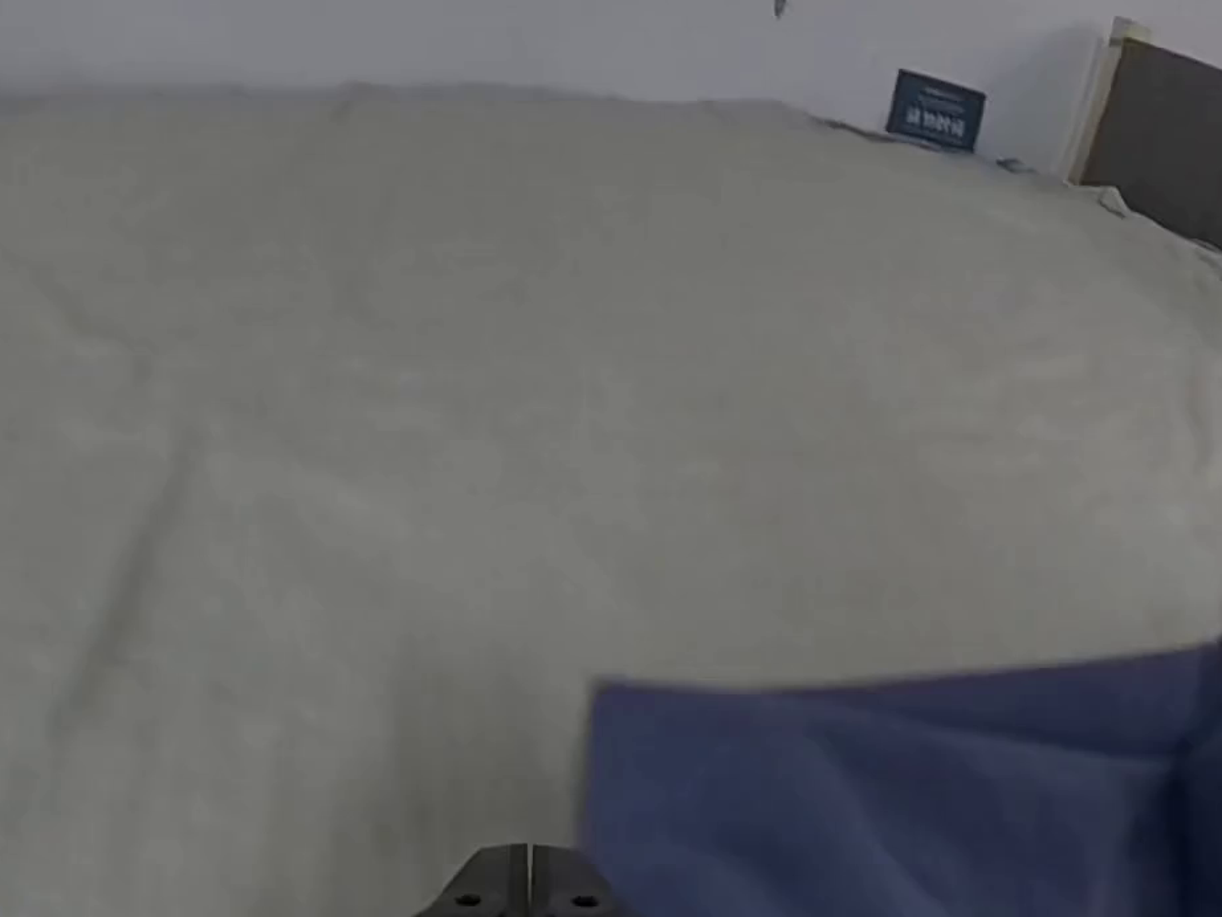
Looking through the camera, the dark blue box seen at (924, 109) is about 38.9 in away.
